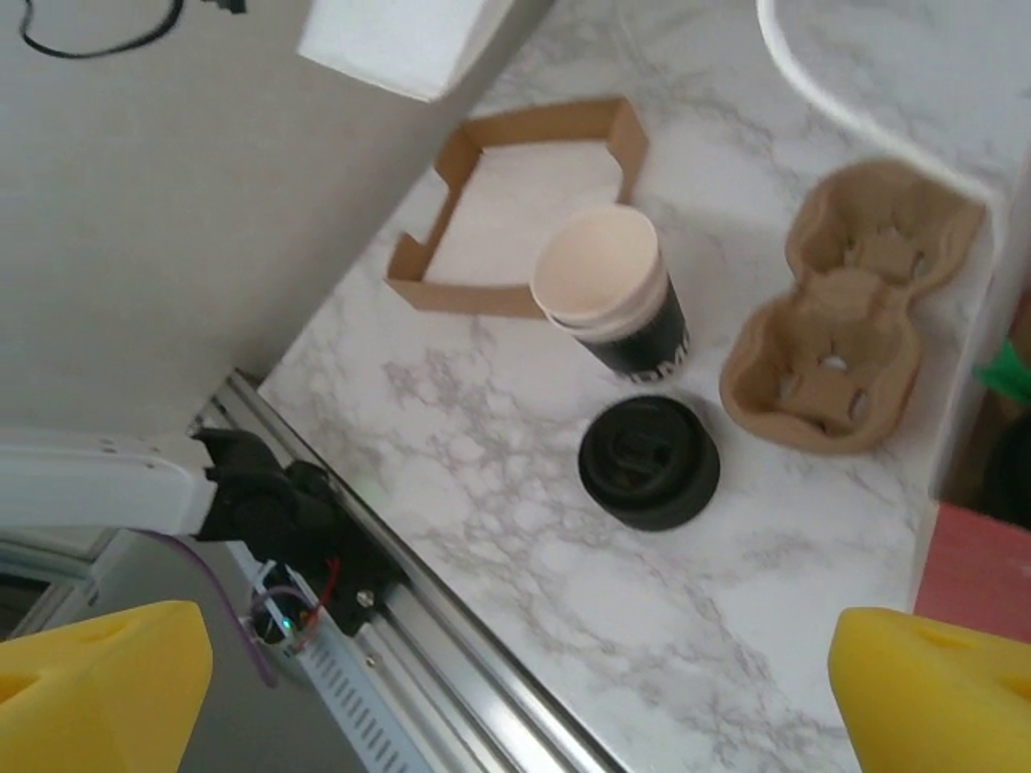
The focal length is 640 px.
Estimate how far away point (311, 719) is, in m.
0.510
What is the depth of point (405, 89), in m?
0.319
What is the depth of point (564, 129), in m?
0.643
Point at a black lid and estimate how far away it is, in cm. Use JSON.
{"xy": [650, 459], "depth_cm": 41.3}
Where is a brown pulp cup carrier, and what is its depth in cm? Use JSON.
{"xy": [822, 366], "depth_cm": 42.5}
